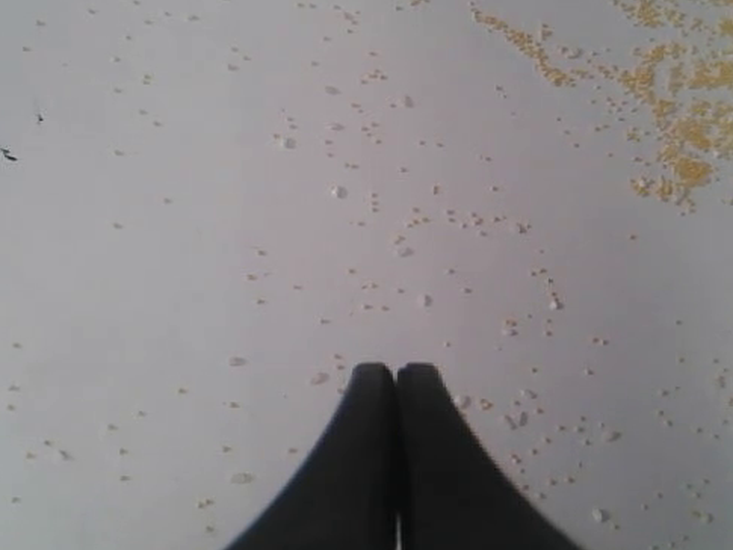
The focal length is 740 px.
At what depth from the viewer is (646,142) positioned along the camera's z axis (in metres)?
0.288

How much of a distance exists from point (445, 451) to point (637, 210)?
221 millimetres

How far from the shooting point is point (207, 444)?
249mm

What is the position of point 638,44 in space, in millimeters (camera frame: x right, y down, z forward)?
(109, -93, 293)

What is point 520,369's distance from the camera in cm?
26.9

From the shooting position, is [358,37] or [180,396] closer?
[180,396]

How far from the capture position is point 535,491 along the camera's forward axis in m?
0.265

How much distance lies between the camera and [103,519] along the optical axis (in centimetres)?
24.2

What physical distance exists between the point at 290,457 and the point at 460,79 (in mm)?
150

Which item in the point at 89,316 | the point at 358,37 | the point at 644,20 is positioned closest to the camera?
the point at 89,316

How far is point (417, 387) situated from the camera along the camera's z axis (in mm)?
107

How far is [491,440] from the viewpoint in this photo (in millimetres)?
265

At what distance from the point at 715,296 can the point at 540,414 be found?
8.4 cm

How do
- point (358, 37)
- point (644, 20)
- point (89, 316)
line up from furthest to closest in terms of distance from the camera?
point (644, 20), point (358, 37), point (89, 316)

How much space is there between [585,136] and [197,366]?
0.549 ft

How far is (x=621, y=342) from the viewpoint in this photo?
27.7 cm

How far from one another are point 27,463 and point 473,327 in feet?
0.496

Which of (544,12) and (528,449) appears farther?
(544,12)

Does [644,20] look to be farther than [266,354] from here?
Yes

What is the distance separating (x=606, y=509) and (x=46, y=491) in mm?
186

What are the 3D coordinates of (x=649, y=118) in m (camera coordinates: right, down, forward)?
(0.112, -0.062, 0.289)

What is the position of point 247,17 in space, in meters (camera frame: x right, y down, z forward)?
(-0.044, -0.094, 0.268)

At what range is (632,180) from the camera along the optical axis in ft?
0.936
